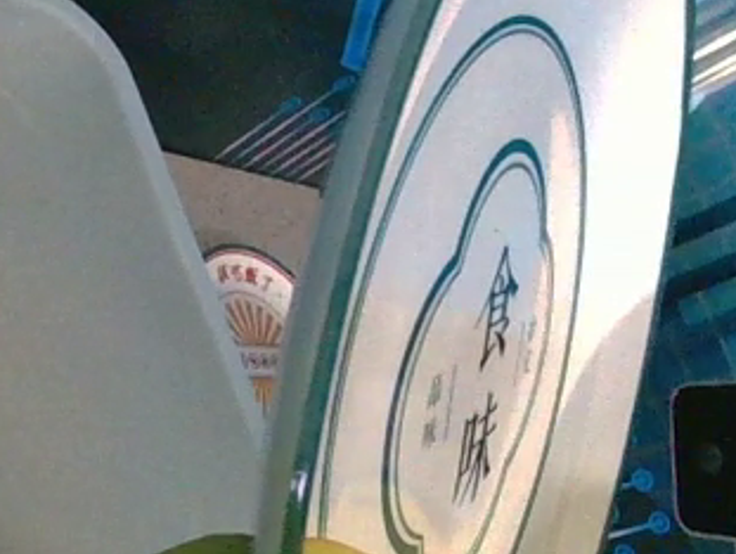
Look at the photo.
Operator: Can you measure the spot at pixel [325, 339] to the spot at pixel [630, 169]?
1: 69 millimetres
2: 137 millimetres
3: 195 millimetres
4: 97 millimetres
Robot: 2: 137 millimetres
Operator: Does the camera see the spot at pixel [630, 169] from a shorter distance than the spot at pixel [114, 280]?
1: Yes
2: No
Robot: 1: Yes
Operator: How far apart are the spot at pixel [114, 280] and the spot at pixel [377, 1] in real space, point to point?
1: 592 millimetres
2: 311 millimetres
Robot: 2: 311 millimetres
